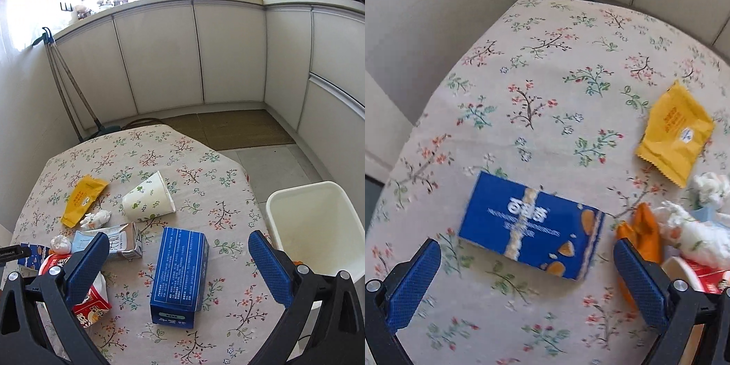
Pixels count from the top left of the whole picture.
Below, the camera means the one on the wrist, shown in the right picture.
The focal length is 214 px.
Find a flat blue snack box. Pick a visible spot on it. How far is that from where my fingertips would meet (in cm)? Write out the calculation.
Where the fingertips would meet: at (528, 237), depth ≈ 13.1 cm
Flat blue snack box: at (530, 225), depth ≈ 15.0 cm
Forward = object depth − fingertip depth = 15.0 − 13.1 = 1.9 cm
Right of the fingertips ≈ 0.2 cm
Down from the fingertips ≈ -0.4 cm
Straight-line distance = √(forward² + right² + down²) = √(1.9² + 0.2² + (-0.4)²) = 2.0 cm
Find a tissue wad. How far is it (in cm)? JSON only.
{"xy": [698, 233], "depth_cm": 10.8}
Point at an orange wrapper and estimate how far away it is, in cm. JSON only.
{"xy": [643, 230], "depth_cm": 15.0}
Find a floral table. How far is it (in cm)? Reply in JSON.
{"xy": [546, 70], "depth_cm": 21.3}
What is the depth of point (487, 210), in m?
0.155
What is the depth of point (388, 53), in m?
0.237
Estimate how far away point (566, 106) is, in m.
0.201
